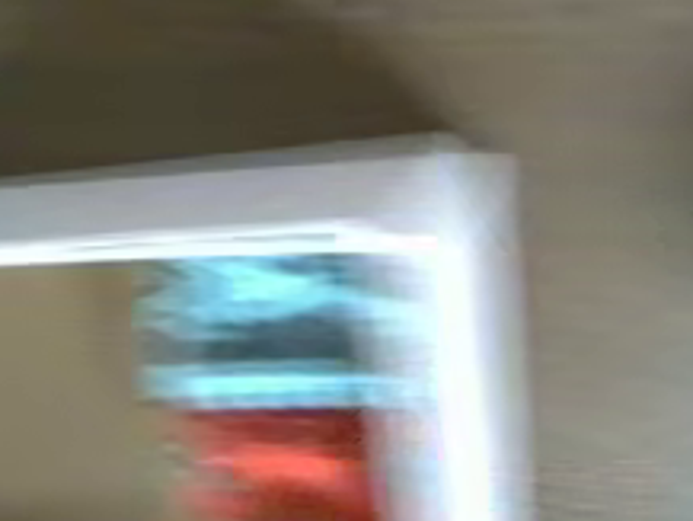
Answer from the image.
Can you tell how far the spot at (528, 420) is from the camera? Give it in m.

0.268

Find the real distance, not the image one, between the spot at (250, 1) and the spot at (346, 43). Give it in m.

0.027

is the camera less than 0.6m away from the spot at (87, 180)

Yes.

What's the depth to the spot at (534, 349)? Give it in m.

0.263

